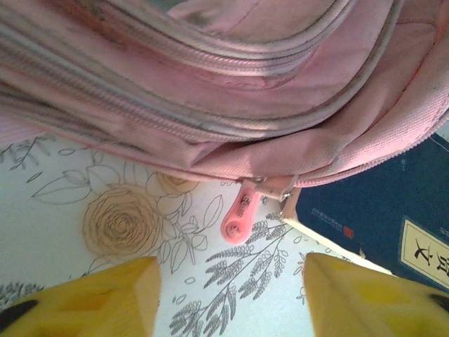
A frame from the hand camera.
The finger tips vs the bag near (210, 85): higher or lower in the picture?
The finger tips are lower in the picture.
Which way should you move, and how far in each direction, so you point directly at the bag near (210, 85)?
8 mm left and 55 mm up, roughly.
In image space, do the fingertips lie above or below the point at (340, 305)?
In the image, the fingertips are above the point at (340, 305).
